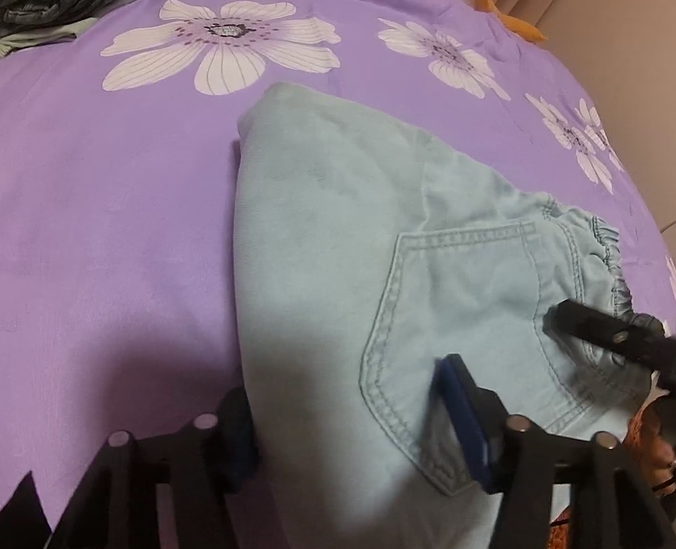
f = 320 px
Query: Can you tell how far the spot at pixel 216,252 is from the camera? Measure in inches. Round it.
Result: Estimated at 5 inches.
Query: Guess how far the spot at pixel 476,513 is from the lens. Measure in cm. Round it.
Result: The depth is 9 centimeters.
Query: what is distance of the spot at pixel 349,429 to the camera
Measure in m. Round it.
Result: 0.09 meters.
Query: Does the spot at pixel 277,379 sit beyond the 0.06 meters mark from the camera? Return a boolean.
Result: True
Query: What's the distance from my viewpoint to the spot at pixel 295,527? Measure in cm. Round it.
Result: Roughly 8 centimeters from the viewpoint.
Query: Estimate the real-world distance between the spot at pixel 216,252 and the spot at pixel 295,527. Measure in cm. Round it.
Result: Around 11 centimeters, point to point.
